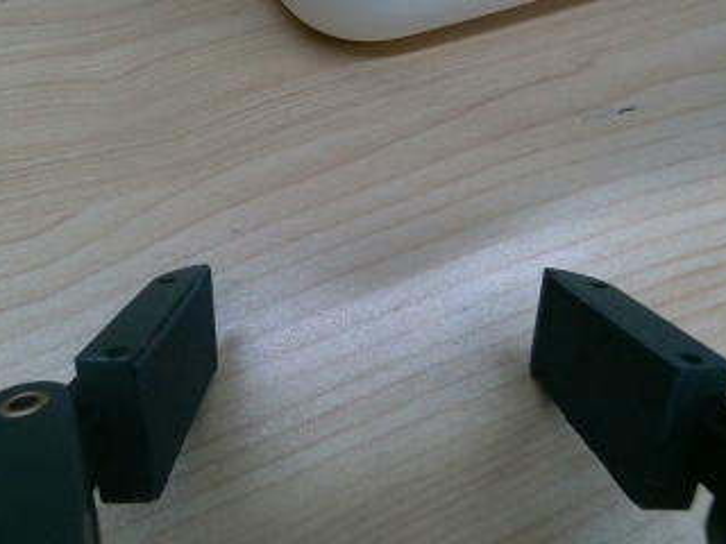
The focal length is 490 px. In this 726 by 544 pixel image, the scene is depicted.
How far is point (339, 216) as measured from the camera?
0.125m

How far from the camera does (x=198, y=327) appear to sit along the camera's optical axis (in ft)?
0.269

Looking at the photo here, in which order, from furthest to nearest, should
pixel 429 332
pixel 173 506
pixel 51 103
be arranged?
pixel 51 103, pixel 429 332, pixel 173 506

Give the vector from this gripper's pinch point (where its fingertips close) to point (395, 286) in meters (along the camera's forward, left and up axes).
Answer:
(0.003, -0.006, 0.004)

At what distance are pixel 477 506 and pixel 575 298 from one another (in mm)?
45

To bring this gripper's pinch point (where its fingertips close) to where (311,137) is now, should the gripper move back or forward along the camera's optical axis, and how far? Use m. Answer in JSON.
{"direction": "forward", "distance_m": 0.024}

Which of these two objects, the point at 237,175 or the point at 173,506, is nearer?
the point at 173,506

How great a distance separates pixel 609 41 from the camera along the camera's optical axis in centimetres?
16.5

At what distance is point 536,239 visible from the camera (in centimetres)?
12.6

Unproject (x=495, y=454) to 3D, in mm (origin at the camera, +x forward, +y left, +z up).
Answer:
(100, -26, -36)

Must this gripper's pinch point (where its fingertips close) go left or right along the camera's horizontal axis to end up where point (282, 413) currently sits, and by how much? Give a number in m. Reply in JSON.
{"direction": "left", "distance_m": 0.018}

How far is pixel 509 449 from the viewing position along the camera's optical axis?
0.100 meters

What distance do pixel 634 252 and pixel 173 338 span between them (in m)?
0.110

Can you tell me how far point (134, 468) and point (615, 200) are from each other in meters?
0.127

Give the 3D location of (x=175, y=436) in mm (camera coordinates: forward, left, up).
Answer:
(72, 28, -25)

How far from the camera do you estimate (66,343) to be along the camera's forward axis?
0.104 metres

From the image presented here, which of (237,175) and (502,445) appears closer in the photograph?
(502,445)

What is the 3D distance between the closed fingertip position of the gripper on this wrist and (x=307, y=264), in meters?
0.018

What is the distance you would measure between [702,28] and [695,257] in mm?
95

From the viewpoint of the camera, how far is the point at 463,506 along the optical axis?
0.095 metres

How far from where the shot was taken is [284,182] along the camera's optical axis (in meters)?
0.129

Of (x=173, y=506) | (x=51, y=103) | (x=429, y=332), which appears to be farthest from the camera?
(x=51, y=103)

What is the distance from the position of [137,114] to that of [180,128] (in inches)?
0.57

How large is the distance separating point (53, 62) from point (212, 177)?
72 mm

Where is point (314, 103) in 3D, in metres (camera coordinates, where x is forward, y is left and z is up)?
(0.144, 0.015, 0.050)

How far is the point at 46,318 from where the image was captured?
0.107 meters
